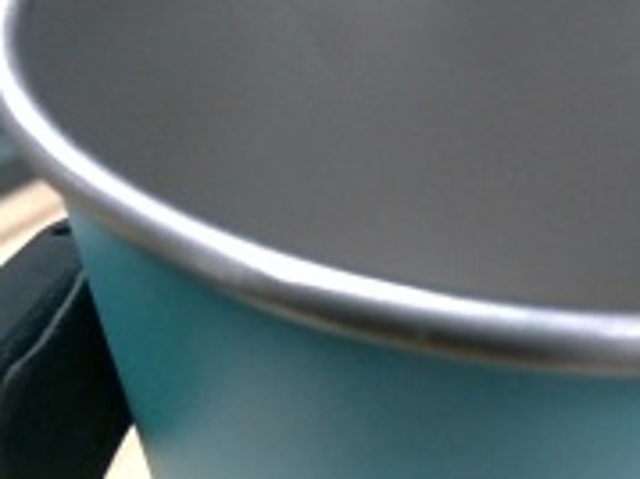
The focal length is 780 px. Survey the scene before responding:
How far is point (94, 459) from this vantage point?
85 mm

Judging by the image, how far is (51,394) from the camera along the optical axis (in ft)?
0.250

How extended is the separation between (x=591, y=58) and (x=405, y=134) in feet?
0.088

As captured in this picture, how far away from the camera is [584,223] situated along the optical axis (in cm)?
10.0

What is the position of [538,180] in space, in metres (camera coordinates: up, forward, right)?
(0.008, 0.104, 0.030)

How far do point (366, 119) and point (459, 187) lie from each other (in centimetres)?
1.7

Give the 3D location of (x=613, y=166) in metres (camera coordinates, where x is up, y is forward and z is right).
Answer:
(0.009, 0.097, 0.038)

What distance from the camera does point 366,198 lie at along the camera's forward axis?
0.109m

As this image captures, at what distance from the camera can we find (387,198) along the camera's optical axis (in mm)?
110

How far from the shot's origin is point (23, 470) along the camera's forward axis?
0.073 meters

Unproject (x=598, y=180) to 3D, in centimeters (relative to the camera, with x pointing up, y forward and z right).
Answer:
(0.8, 9.9, 3.6)

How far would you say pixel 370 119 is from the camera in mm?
106

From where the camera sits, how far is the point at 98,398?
0.085 m

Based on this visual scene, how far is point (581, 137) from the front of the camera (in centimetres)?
9.9
